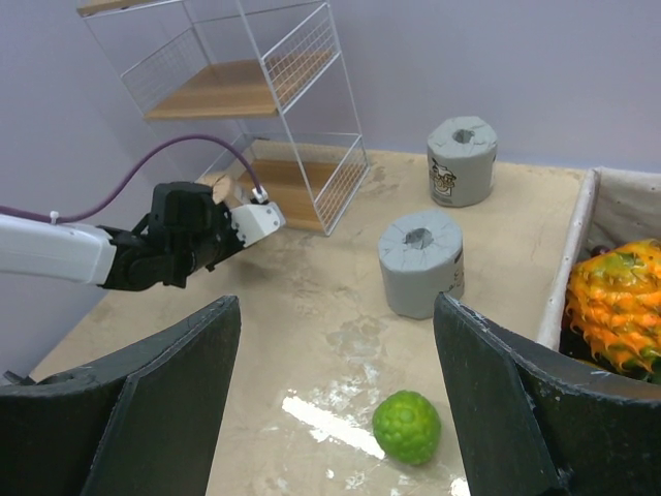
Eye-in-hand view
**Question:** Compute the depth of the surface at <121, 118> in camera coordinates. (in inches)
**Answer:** 30.8in

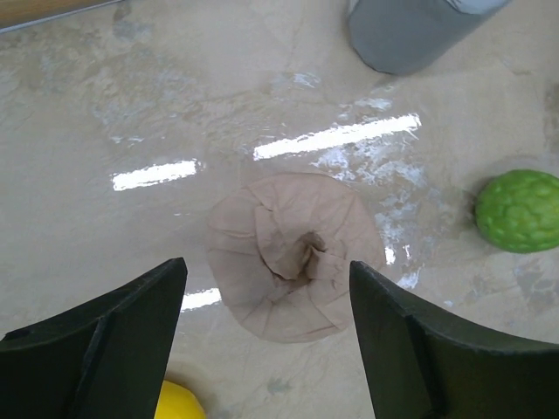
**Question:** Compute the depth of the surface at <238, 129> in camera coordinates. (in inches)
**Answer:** 12.0in

